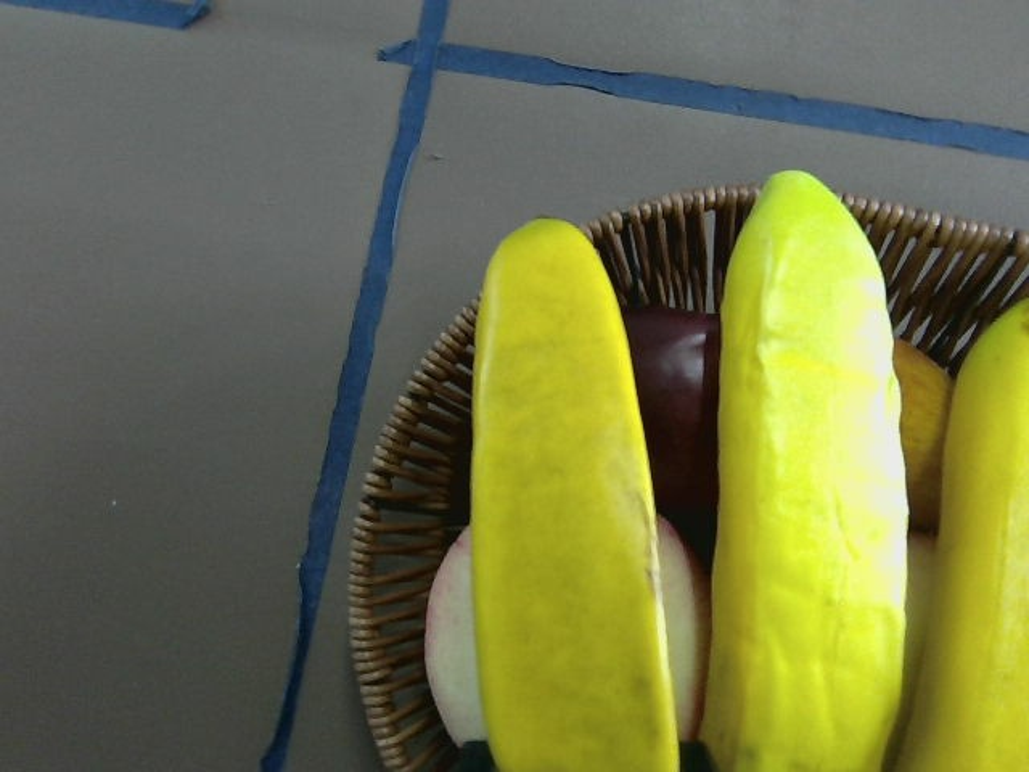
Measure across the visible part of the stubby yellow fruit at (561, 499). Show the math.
Physical size ≈ 3.7 cm
Edge pixels: (472, 509), (651, 491)
Size in the image = √((651 − 472)² + (509 − 491)²) = 180 px
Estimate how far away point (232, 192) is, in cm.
27.6
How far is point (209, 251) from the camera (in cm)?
27.5
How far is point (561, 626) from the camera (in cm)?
13.8
